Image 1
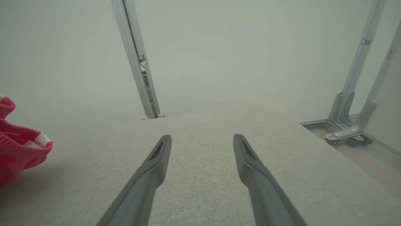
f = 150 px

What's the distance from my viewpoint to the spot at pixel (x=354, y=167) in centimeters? 23.6 centimetres
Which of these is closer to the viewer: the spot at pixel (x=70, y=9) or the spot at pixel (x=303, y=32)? the spot at pixel (x=70, y=9)
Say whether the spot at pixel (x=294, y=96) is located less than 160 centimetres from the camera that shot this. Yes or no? yes
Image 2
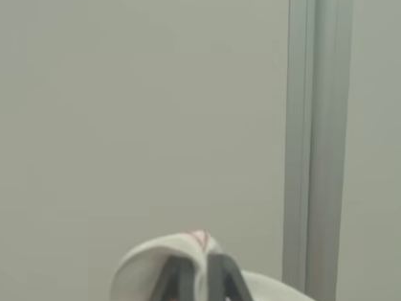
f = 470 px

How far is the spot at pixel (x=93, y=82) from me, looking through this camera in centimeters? 40.0 centimetres
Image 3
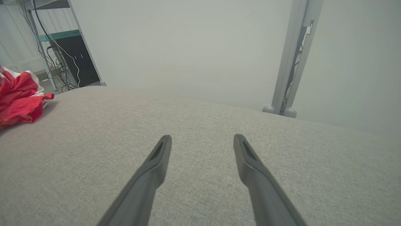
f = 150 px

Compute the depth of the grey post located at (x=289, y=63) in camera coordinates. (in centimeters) 46.6 centimetres
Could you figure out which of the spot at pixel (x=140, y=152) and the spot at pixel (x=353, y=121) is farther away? the spot at pixel (x=353, y=121)
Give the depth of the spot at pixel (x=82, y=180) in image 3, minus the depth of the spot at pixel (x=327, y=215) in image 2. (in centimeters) -31.3 centimetres
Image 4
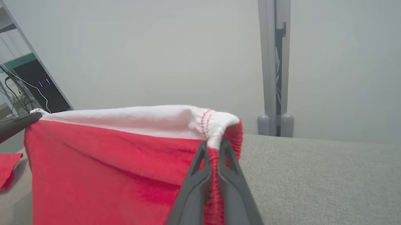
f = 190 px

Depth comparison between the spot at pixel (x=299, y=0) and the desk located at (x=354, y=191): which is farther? the spot at pixel (x=299, y=0)
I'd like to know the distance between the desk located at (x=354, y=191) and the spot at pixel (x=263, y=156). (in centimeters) 12.5 centimetres
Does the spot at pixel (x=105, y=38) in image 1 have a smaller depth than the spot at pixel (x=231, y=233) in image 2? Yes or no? no
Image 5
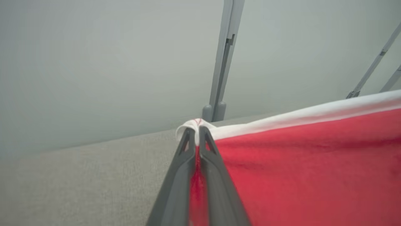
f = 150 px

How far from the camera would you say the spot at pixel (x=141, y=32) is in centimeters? 40.5 centimetres
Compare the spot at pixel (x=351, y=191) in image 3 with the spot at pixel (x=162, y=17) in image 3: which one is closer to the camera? the spot at pixel (x=351, y=191) in image 3
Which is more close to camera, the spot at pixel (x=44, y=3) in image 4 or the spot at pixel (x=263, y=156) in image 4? the spot at pixel (x=263, y=156) in image 4
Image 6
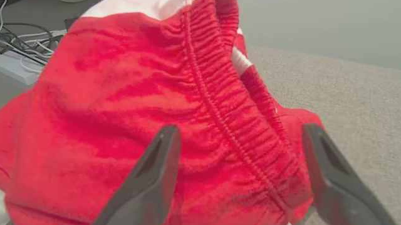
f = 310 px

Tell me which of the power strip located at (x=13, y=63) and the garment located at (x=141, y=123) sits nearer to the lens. the garment
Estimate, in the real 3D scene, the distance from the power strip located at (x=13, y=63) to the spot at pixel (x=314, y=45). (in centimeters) 96.2 centimetres
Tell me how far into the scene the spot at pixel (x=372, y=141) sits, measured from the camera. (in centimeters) 23.2 centimetres
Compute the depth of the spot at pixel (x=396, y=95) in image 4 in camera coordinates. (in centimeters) 43.8 centimetres
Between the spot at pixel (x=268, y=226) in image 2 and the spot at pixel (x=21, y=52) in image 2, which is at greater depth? the spot at pixel (x=268, y=226) in image 2
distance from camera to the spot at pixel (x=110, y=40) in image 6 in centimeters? 16.4 centimetres
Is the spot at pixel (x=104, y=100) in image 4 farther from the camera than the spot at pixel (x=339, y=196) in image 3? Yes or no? yes
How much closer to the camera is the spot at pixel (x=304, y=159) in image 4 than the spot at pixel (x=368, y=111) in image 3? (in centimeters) 15.3 centimetres
